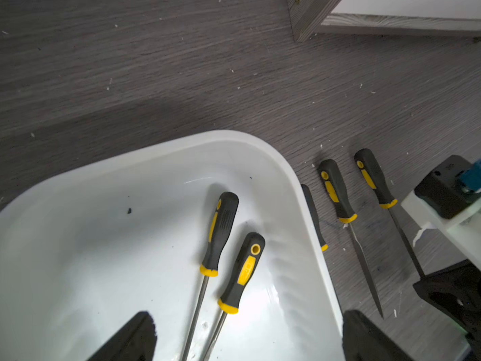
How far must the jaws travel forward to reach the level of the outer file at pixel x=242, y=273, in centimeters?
~6.9 cm.

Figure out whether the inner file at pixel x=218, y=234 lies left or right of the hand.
Left.

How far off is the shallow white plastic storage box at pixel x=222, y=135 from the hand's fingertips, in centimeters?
~8.6 cm.

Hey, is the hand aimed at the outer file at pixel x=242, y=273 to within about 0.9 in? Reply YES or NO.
NO.

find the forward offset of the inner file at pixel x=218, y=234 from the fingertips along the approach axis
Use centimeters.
~7.4 cm.

